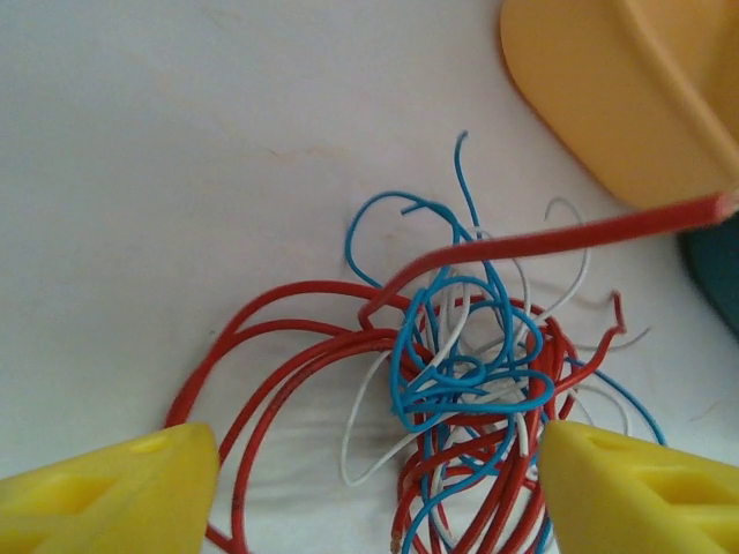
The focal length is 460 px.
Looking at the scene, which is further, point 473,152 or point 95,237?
point 473,152

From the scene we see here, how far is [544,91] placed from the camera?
0.199 m

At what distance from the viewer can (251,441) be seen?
5.22 inches

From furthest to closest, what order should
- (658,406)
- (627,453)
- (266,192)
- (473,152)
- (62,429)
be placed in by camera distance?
(658,406) → (473,152) → (266,192) → (62,429) → (627,453)

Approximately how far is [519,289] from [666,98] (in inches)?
3.54

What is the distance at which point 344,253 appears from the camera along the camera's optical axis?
0.161 m

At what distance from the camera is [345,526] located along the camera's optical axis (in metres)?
0.149

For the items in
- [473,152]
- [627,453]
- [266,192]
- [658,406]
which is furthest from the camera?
[658,406]

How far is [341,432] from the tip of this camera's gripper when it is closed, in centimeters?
6.3

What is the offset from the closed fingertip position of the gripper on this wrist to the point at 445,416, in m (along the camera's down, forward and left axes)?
(0.007, 0.041, -0.021)

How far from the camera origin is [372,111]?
173 mm

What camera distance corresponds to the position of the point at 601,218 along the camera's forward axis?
0.232 meters

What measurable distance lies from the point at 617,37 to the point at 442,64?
0.066 meters

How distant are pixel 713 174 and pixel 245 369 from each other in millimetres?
197

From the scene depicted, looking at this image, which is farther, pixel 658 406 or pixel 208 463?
pixel 658 406

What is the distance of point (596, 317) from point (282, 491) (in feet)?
0.543

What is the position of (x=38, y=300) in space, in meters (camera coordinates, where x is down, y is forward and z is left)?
(0.006, 0.117, 0.087)

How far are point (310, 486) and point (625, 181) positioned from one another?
194mm

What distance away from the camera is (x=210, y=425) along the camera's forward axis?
5.26 inches

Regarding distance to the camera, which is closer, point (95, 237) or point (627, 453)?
point (627, 453)

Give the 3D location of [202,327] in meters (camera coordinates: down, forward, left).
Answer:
(0.015, 0.136, 0.050)

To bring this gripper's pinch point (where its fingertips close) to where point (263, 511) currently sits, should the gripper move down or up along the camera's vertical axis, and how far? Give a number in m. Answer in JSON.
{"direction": "down", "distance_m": 0.037}

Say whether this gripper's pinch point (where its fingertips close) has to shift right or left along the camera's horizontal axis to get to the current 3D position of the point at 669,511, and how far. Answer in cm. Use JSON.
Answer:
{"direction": "right", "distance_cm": 3.7}

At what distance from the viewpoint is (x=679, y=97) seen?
162mm

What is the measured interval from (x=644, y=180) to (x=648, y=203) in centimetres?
2.0

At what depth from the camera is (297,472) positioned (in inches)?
5.67

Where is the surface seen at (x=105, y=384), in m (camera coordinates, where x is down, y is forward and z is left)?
(0.030, 0.122, 0.072)
